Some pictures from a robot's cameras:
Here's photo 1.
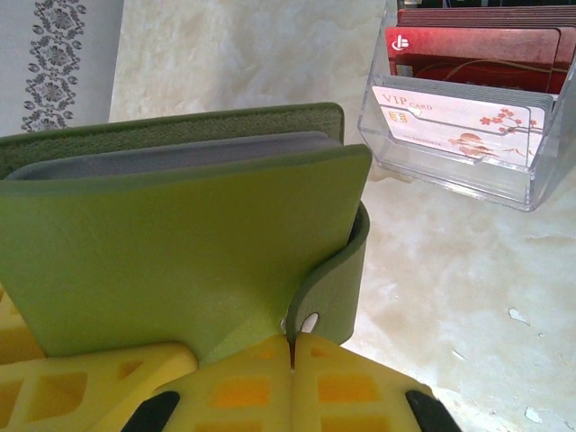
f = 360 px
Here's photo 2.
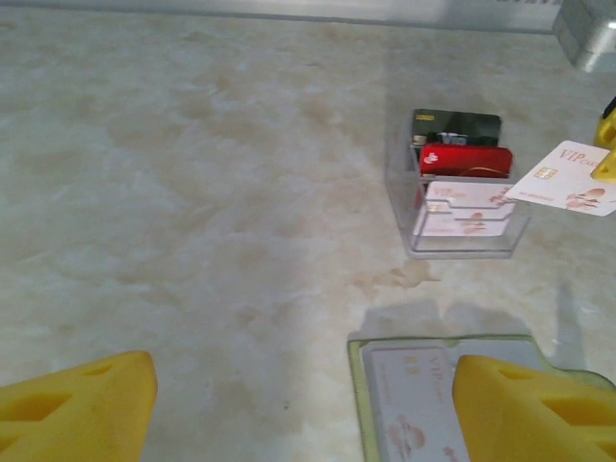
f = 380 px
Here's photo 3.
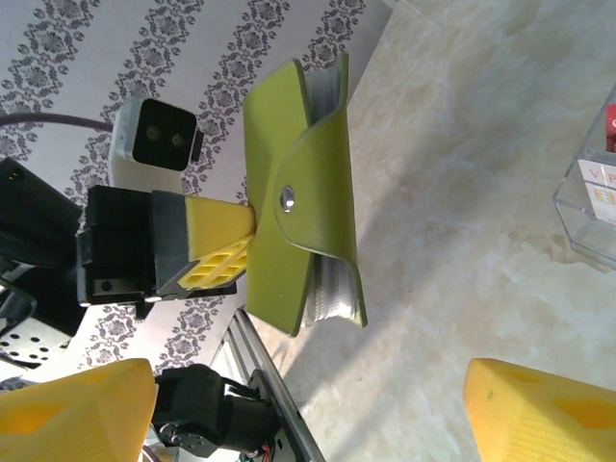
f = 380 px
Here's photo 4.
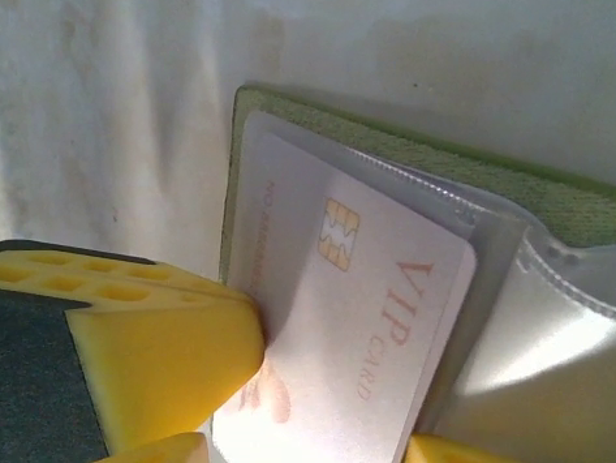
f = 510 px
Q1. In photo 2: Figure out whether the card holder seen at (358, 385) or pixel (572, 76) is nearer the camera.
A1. the card holder seen at (358, 385)

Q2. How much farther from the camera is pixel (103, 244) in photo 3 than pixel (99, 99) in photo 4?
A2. 0.033 m

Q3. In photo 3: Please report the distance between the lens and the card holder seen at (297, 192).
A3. 0.148 m

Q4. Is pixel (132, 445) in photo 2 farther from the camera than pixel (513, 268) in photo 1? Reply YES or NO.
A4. NO

